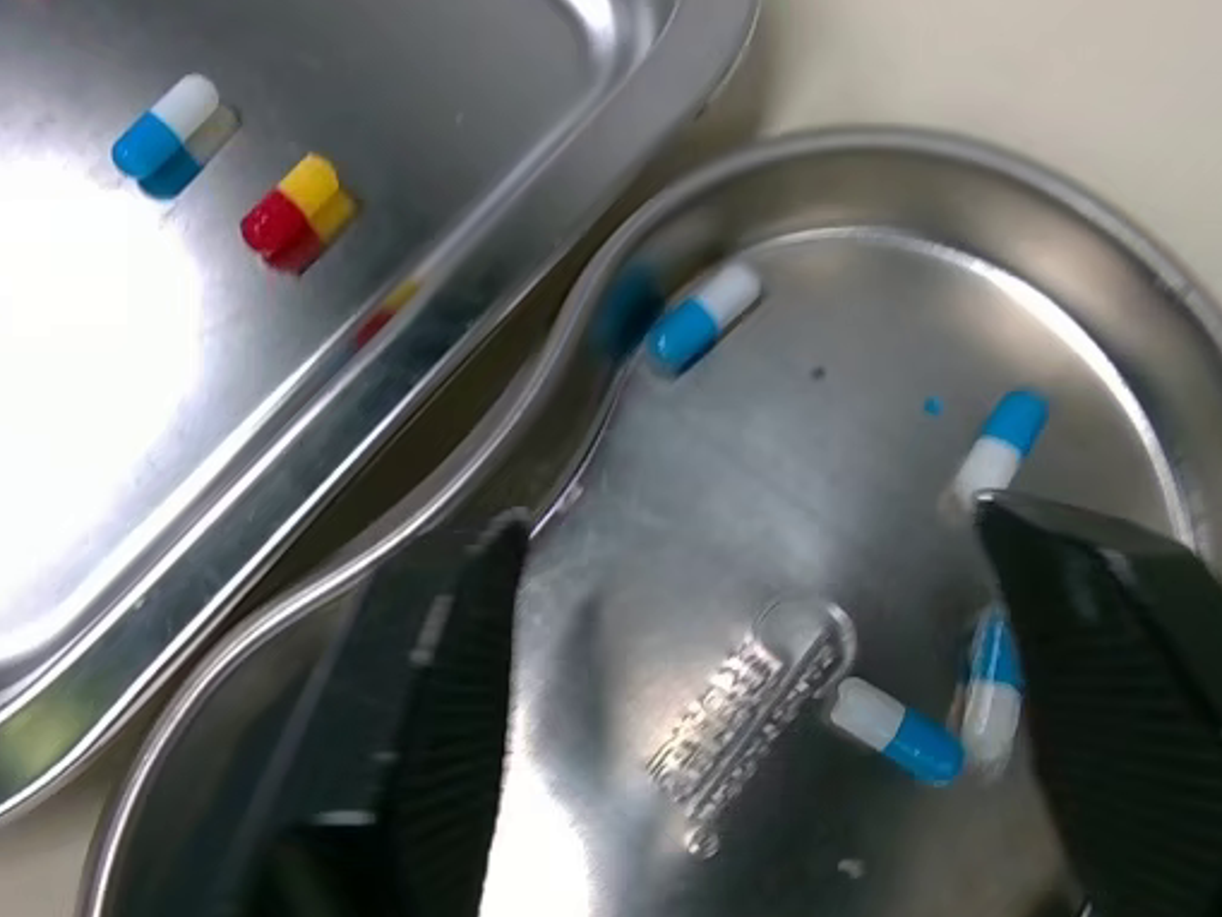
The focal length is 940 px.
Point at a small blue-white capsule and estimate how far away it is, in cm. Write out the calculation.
Position in the image: (690, 330)
Opposite edges: (656, 363), (749, 270)
Span in pixels = √((749 - 656)² + (363 - 270)²) = 132 px
Real span ≈ 2.1 cm
Distance = focal length · real span / span in pixels = 940 · 2.1 / 132 = 15.0 cm
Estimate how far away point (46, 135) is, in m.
0.17
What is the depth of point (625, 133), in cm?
14.0
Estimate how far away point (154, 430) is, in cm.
15.2
